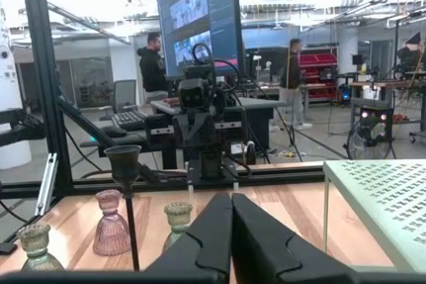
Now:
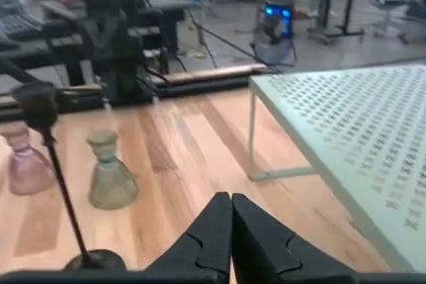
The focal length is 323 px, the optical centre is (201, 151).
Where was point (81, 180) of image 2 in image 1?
[154, 251]
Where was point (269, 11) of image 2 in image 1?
[364, 114]
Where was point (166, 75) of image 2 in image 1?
[249, 165]
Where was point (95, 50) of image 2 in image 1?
[183, 139]
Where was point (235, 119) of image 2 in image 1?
[315, 209]
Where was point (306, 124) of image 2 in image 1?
[376, 203]
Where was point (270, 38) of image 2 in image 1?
[365, 140]
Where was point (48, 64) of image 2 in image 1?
[148, 150]
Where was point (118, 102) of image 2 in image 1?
[200, 185]
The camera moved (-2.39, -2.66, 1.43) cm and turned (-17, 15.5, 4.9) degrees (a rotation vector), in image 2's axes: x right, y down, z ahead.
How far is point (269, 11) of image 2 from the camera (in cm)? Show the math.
Match in image 1: (364, 114)
Lens distortion: small
Without the rotation = (364, 114) rotated by (17, -15.5, -4.9) degrees = (266, 8)
Parallax in x = 266 − 269 = -3 px, too small to triangulate
Estimated depth ≈ 380.6 cm
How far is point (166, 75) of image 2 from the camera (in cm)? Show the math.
Match in image 1: (249, 165)
Lens distortion: small
Without the rotation = (249, 165) rotated by (17, -15.5, -4.9) degrees = (157, 66)
Parallax in x = 157 − 166 = -9 px, too small to triangulate
Estimated depth ≈ 86.8 cm
